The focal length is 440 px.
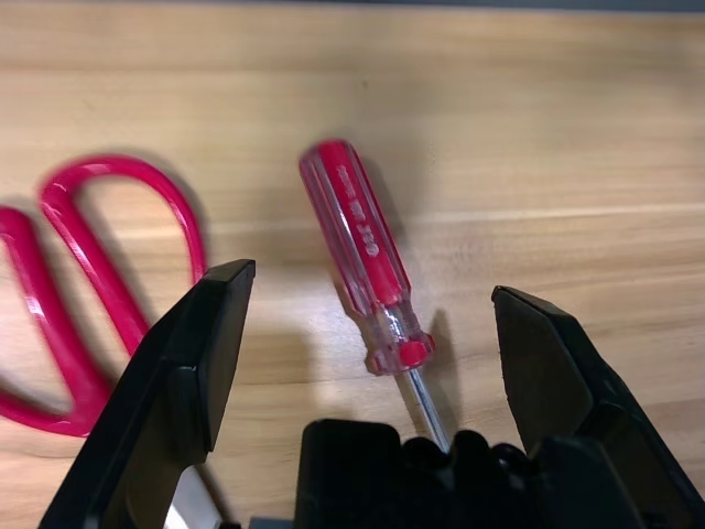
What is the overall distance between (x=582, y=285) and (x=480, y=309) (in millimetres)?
40

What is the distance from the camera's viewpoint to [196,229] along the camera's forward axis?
160mm

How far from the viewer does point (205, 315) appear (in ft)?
0.305

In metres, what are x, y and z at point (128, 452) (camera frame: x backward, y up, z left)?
(-0.063, -0.027, 0.032)

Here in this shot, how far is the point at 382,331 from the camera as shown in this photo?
0.153 meters

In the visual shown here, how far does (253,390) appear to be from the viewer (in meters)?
0.152

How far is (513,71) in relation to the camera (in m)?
0.184

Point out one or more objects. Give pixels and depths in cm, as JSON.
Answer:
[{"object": "red-handled scissors", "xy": [94, 258], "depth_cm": 15.3}, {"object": "red-handled screwdriver", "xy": [359, 225], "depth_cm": 14.9}]

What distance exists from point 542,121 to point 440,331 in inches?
3.85

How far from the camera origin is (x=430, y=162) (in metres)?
0.174

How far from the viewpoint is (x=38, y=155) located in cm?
17.0

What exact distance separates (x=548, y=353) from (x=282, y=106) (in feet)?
0.455

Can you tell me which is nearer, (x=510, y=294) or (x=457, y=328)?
(x=510, y=294)

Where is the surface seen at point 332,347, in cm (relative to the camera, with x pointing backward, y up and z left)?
(-15.6, -2.9, 0.7)

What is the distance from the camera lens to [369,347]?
15.7 centimetres

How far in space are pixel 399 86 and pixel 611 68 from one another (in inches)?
3.64

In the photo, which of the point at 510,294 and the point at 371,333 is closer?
the point at 510,294
